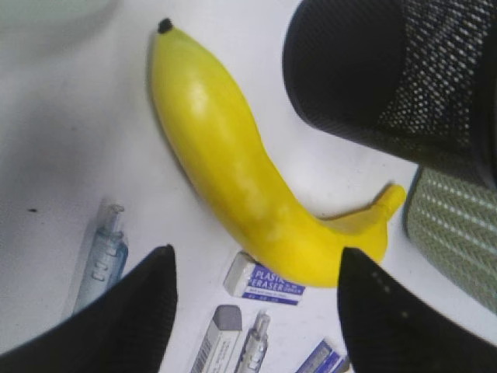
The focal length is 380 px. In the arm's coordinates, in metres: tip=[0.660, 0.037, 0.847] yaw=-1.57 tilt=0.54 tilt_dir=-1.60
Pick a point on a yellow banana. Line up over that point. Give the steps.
Yellow banana: pixel (234, 179)
Where the gripper would land: (176, 192)
Error right in the image ≈ 0.013 m
Error up in the image ≈ 0.015 m
Image right, in the arm's axes = (cos(yaw), sin(yaw)) = (cos(-1.57), sin(-1.57)) = (0.001, -1.000)
Image up, in the arm's axes = (-sin(yaw), cos(yaw)) = (1.000, 0.001)
Move = error right · image right + error up · image up = 0.013 · (0.001, -1.000) + 0.015 · (1.000, 0.001) = (0.015, -0.013) m
Target = tip + move = (0.660, 0.037) + (0.015, -0.013) = (0.675, 0.024) m
Length of the move = √(0.015² + (-0.013)²) = 0.01985 m
Lined up before the move (within 0.02 m)? 0.01985 < 0.02, so yes
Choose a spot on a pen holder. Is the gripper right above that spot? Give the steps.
Pen holder: pixel (388, 70)
Where the gripper would land: (176, 192)
Error right in the image ≈ 0.052 m
Error up in the image ≈ 0.059 m
Image right, in the arm's axes = (cos(yaw), sin(yaw)) = (cos(-1.57), sin(-1.57)) = (0.001, -1.000)
Image up, in the arm's axes = (-sin(yaw), cos(yaw)) = (1.000, 0.001)
Move = error right · image right + error up · image up = 0.052 · (0.001, -1.000) + 0.059 · (1.000, 0.001) = (0.059, -0.052) m
Target = tip + move = (0.660, 0.037) + (0.059, -0.052) = (0.719, -0.015) m
Length of the move = √(0.059² + (-0.052)²) = 0.079 m
Lined up (within 0.02 m)? 0.079 ≥ 0.02, so no
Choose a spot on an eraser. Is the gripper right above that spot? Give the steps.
Eraser: pixel (264, 282)
Where the gripper would land: (176, 192)
Error right in the image ≈ 0.042 m
Error up in the image ≈ -0.059 m
Image right, in the arm's axes = (cos(yaw), sin(yaw)) = (cos(-1.57), sin(-1.57)) = (0.001, -1.000)
Image up, in the arm's axes = (-sin(yaw), cos(yaw)) = (1.000, 0.001)
Move = error right · image right + error up · image up = 0.042 · (0.001, -1.000) + (-0.059) · (1.000, 0.001) = (-0.059, -0.042) m
Target = tip + move = (0.660, 0.037) + (-0.059, -0.042) = (0.601, -0.005) m
Length of the move = √((-0.059)² + (-0.042)²) = 0.072 m
Lined up (within 0.02 m)? 0.072 ≥ 0.02, so no
